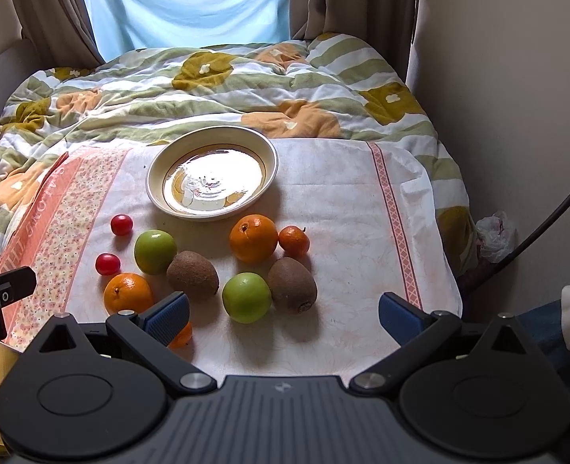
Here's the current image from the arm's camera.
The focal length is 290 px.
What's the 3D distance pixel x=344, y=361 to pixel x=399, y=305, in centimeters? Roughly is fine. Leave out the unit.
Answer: 21
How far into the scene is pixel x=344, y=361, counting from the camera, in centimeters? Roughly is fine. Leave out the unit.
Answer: 30
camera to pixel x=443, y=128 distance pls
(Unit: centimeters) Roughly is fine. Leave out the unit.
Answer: 106
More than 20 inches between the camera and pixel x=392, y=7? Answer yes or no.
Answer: yes
